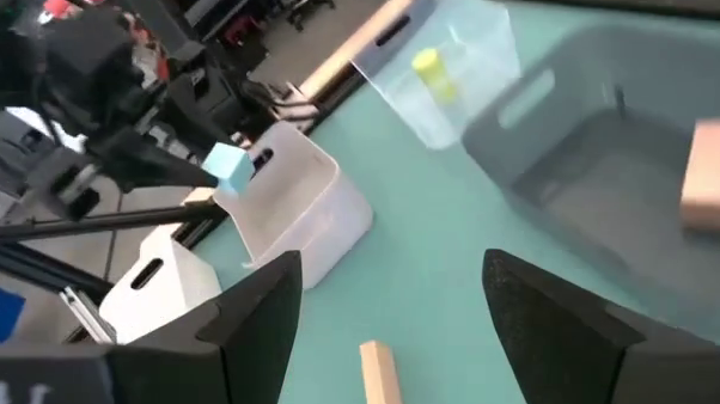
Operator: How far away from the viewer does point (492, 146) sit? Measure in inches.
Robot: 12.1in
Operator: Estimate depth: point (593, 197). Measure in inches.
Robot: 11.5in
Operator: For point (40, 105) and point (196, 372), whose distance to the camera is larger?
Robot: point (40, 105)
